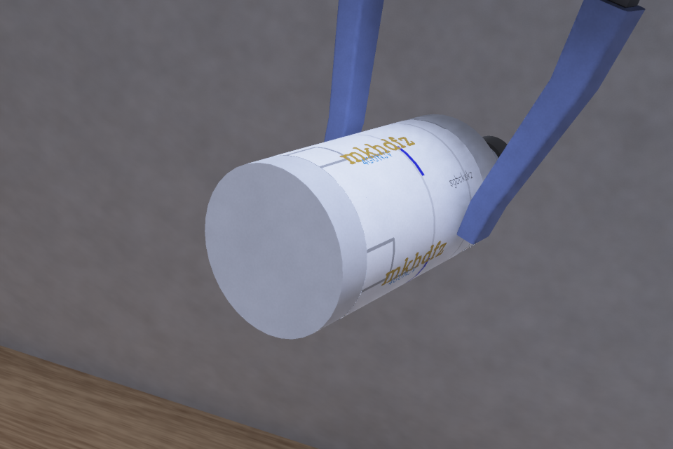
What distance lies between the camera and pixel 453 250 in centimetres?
37.0

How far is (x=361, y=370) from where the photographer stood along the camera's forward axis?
1059 mm

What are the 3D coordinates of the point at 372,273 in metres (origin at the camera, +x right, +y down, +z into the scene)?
(0.014, 0.018, 0.312)

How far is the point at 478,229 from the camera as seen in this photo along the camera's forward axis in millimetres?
352

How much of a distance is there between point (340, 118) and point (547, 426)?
70.3 cm

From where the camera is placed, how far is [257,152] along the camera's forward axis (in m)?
0.807

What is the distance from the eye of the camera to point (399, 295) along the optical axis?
89.5cm

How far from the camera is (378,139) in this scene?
348mm

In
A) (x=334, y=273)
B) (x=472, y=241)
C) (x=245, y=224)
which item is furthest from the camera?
(x=472, y=241)

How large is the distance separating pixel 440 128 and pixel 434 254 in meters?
0.061

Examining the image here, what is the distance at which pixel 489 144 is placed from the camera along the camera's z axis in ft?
1.424

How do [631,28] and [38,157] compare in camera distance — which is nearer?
[631,28]

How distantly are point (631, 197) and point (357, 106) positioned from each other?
0.353 m

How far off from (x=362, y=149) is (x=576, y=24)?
9.3 cm

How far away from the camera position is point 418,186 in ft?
1.103

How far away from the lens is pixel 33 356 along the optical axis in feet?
5.080

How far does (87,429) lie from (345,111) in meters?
1.195

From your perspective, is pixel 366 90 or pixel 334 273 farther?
pixel 366 90

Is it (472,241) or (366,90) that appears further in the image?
(366,90)

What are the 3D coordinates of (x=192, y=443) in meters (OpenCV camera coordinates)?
(-0.236, 0.359, 1.366)

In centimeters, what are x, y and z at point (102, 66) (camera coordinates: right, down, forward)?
(-22.5, -15.2, 80.4)

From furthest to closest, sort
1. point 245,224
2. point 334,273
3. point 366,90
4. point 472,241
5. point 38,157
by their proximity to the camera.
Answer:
point 38,157
point 366,90
point 472,241
point 245,224
point 334,273
